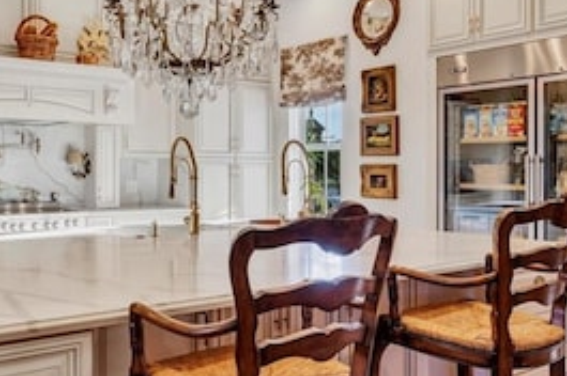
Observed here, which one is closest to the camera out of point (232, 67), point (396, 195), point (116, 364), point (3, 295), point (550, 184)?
point (3, 295)

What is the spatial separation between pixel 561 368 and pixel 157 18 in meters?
1.92

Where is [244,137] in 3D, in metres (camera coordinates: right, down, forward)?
(-0.39, -0.48, 5.90)

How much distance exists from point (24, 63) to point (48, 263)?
2.73 meters

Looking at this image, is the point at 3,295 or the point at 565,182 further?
the point at 565,182

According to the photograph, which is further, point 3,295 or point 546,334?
point 546,334

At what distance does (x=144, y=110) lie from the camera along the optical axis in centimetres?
527

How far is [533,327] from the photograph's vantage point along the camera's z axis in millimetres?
2102

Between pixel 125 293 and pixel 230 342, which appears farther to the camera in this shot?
pixel 230 342

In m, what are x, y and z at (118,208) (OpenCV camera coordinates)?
(-1.35, 0.16, 4.97)

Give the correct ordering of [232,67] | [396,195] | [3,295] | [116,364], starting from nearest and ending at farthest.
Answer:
1. [3,295]
2. [116,364]
3. [232,67]
4. [396,195]

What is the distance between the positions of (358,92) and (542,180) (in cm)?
167

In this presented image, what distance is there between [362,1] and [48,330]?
4.35 meters

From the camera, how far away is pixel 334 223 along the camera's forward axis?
135 centimetres

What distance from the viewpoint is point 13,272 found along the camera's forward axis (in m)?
1.83

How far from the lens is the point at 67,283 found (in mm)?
1699

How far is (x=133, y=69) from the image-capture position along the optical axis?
9.03 feet

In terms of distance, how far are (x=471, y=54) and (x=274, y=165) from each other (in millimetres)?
2259

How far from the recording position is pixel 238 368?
1350 mm

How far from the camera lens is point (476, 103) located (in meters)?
4.55

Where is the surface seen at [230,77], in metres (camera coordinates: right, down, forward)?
(-0.26, -0.52, 2.89)

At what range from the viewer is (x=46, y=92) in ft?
14.5

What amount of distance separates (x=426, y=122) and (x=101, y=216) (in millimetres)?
2509
